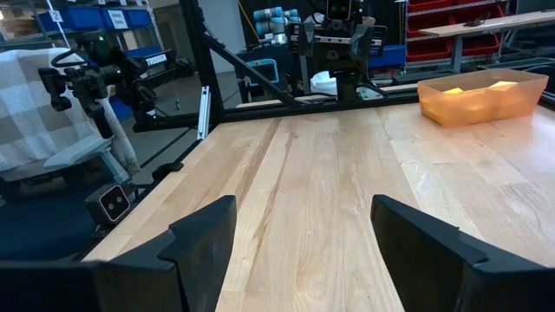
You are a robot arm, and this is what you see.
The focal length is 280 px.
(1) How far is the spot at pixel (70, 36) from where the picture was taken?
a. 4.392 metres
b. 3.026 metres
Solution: b.
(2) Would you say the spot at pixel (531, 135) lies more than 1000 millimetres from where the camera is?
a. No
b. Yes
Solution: a.
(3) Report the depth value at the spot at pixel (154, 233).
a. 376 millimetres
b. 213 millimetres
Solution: a.
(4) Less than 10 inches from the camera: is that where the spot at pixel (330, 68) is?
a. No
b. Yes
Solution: a.
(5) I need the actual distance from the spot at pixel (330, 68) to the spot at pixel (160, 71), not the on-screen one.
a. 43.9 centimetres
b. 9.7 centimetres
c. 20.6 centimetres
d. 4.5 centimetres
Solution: a.
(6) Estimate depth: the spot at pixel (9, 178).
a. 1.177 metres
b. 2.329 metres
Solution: a.
